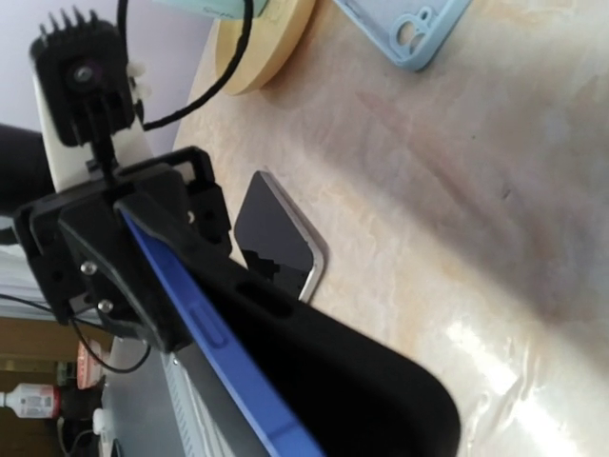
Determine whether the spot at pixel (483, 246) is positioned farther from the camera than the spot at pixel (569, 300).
yes

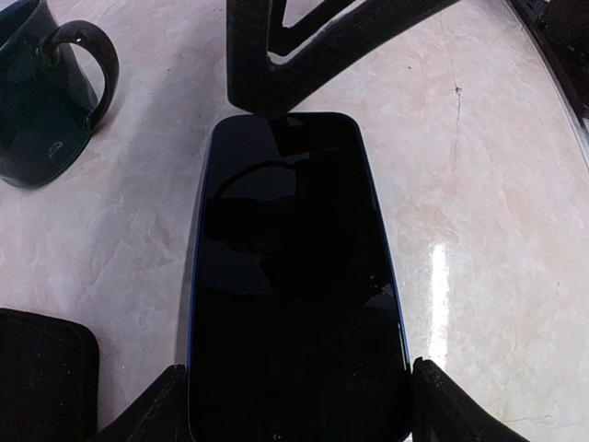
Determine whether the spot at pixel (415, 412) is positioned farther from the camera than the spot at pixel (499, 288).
no

